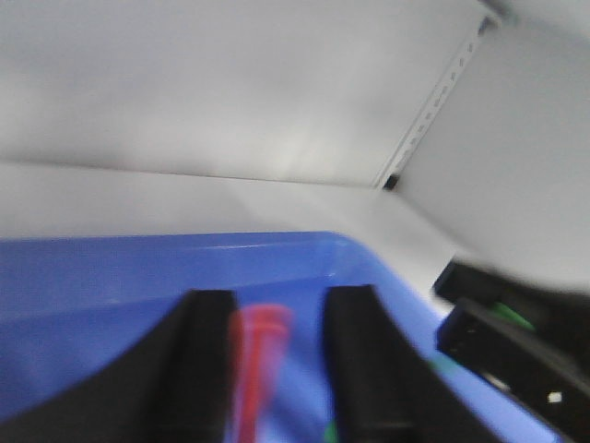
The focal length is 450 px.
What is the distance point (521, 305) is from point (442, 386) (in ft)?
0.444

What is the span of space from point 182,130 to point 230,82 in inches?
2.45

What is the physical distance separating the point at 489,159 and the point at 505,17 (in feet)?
0.571

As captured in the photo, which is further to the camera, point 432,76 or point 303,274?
point 432,76

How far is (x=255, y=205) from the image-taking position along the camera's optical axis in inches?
17.50

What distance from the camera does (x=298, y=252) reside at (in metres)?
0.356

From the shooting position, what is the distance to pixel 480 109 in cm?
59.7

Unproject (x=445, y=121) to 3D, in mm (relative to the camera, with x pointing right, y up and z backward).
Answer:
(221, 108, -627)

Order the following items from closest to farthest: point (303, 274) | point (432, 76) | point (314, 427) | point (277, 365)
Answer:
1. point (314, 427)
2. point (277, 365)
3. point (303, 274)
4. point (432, 76)

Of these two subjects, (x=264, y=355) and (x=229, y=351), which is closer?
(x=229, y=351)

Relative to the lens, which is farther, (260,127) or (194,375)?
(260,127)

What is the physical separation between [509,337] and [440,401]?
0.114m

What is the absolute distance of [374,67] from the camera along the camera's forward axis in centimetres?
52.5

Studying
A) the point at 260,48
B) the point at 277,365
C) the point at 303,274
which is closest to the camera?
the point at 277,365

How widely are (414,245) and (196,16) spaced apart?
346 millimetres

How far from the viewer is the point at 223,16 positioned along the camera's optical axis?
37.5cm

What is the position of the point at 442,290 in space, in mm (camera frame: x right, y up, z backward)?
(69, -39, -199)

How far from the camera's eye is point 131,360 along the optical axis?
0.077 metres

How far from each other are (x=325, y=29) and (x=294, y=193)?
17.3cm

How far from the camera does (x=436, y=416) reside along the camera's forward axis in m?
0.066

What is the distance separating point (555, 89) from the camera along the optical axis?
0.541m

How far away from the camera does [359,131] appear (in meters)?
0.583

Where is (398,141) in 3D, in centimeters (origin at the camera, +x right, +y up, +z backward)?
(16.3, 8.4, -65.2)
